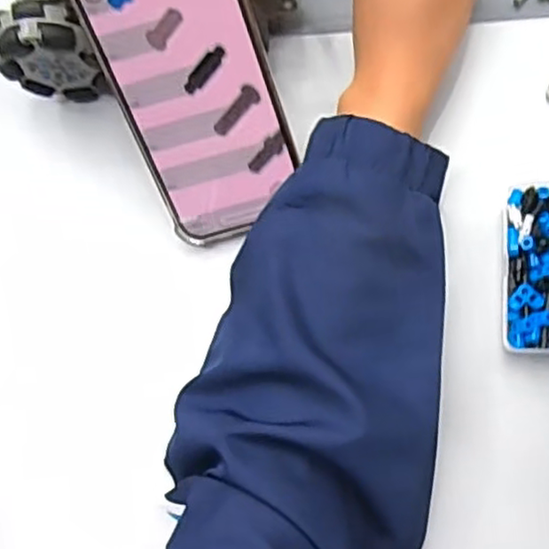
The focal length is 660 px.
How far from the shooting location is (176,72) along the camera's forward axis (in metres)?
0.371

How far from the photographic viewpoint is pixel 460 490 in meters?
0.343

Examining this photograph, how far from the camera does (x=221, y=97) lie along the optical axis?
1.227 ft

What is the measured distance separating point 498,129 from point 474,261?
0.081 meters

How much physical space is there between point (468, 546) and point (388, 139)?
0.222 meters

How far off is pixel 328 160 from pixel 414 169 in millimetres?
44

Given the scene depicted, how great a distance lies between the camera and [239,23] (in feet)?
1.175

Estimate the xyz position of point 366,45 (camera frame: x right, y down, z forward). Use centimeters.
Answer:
(5.4, -12.1, 37.7)

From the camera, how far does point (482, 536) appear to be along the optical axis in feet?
1.099

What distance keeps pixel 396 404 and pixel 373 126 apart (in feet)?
0.458

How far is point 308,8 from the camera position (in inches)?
17.41

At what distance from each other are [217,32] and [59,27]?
94 millimetres

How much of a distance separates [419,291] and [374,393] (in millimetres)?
58

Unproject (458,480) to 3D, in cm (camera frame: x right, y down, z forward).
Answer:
(10.4, 11.5, 34.4)

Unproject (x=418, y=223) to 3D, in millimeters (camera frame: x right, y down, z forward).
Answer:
(75, -25, 336)

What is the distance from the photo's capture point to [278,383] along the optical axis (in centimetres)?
31.8

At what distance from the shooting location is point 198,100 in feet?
1.234

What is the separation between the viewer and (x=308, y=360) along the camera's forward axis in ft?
1.030
